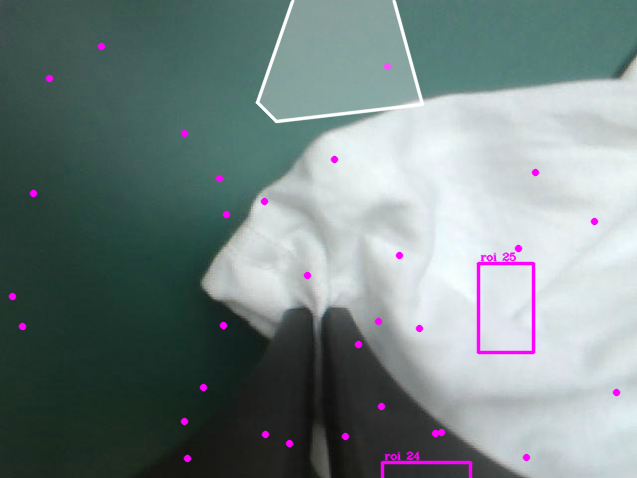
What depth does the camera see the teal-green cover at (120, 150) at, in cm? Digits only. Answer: 15.7
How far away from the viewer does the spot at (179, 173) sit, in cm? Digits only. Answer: 15.9
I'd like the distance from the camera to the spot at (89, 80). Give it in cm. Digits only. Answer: 15.6
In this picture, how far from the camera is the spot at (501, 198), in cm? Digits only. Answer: 16.1
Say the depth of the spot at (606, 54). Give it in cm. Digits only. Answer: 17.6
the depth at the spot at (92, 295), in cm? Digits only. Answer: 15.4
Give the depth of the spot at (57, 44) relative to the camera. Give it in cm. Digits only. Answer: 15.6
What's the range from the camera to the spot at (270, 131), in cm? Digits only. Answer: 16.2
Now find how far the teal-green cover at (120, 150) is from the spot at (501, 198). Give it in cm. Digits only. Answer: 12.3
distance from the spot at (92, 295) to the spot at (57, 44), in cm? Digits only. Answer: 7.9
